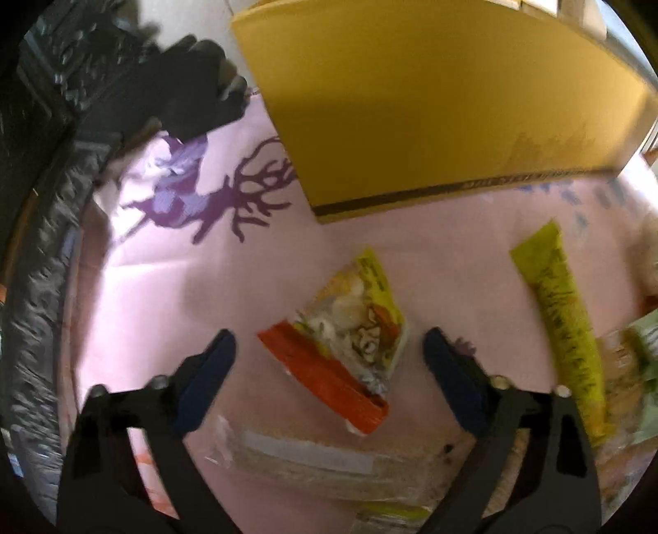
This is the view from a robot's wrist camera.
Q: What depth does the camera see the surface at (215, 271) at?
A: 15.3 centimeters.
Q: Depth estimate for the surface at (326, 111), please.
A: 8.0 centimeters.
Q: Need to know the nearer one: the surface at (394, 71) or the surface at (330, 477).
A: The surface at (394, 71).
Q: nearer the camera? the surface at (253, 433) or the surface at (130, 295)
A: The surface at (253, 433).
